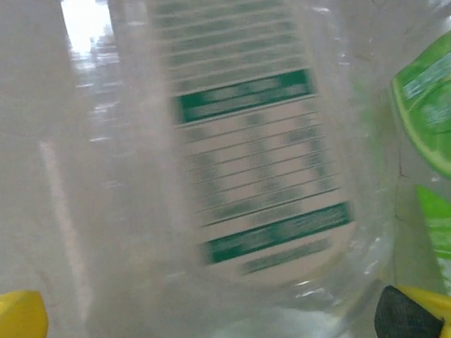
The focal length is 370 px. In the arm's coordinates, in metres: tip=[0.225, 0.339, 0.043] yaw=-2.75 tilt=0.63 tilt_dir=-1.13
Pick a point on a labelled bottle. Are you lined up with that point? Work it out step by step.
Labelled bottle: pixel (257, 178)
Where the gripper would land if lowered straight down: (214, 290)
Error right in the picture: about 0.015 m
Error up in the picture: about 0.037 m
Picture right, in the arm's axes = (cos(yaw), sin(yaw)) = (cos(-2.75), sin(-2.75)) = (-0.924, -0.382)
Picture up, in the arm's axes = (-sin(yaw), cos(yaw)) = (0.382, -0.924)
Move = error right * picture right + error up * picture up = 0.015 * (-0.924, -0.382) + 0.037 * (0.382, -0.924) = (0.000, -0.040) m
New position = tip + move = (0.225, 0.339) + (0.000, -0.040) = (0.225, 0.299) m
Distance to move = sqrt(0.000^2 + (-0.040)^2) = 0.040 m
Lined up (within 0.02 m)? 0.040 >= 0.02, so no
